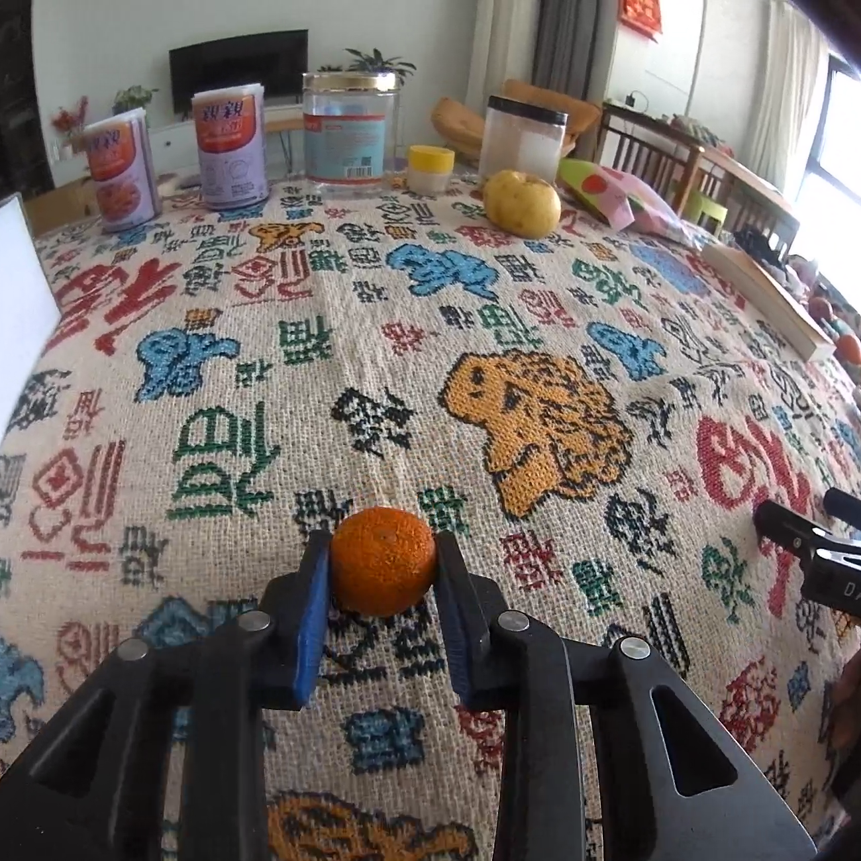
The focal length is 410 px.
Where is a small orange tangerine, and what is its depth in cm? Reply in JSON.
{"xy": [383, 559], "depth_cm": 10.1}
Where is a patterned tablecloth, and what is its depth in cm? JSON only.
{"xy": [318, 371], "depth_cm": 18.6}
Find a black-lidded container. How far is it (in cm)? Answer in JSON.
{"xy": [524, 143], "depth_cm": 30.8}
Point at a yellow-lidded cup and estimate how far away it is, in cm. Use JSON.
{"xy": [429, 169], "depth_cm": 33.4}
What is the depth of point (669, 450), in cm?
16.7
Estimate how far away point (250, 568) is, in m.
0.127
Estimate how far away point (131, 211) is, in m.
0.294
